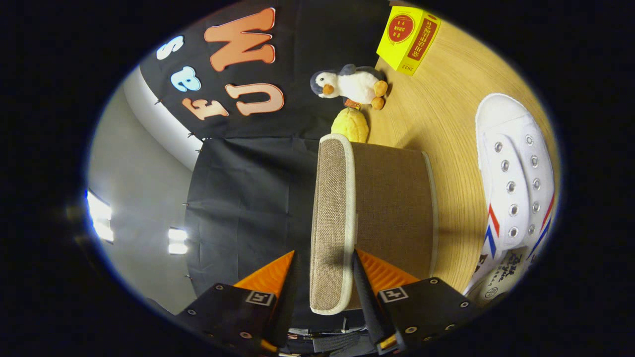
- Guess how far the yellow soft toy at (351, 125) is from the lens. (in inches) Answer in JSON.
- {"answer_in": 18.7}
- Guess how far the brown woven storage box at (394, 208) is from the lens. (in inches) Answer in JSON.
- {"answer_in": 7.2}
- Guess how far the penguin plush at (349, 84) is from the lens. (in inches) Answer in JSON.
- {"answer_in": 14.1}
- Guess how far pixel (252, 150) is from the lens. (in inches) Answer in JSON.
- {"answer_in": 46.3}
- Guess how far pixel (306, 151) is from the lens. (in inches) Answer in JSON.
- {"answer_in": 45.6}
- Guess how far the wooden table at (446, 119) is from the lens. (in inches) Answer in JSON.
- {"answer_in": 6.6}
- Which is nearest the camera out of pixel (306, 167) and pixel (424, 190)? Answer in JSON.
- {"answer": "pixel (424, 190)"}
